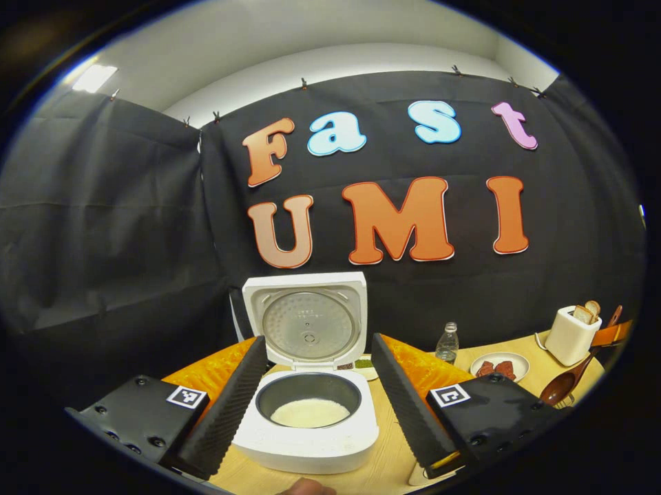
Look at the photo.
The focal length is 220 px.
[request] What's the distance to the point at (335,389) from the camera position in centimetres? Return JSON.
[reply] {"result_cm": 39.4}
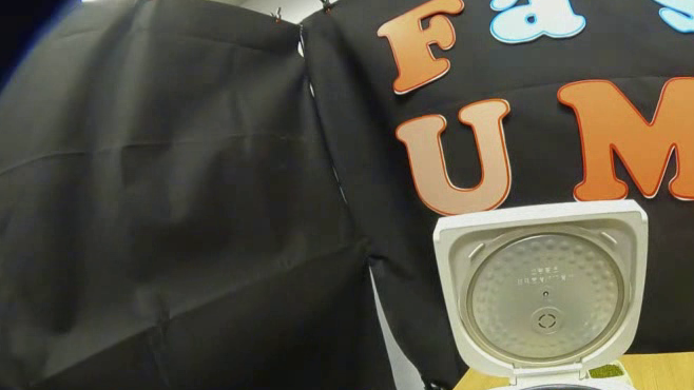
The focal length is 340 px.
[request] What's the distance to the point at (385,328) from the camera position in centimetres? Return JSON.
[reply] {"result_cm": 107.0}
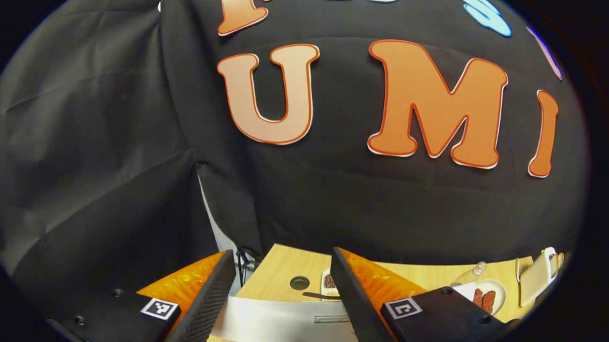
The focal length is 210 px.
[request] What's the distance to the point at (388,81) from the camera position in centimetres? Return JSON.
[reply] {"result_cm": 38.2}
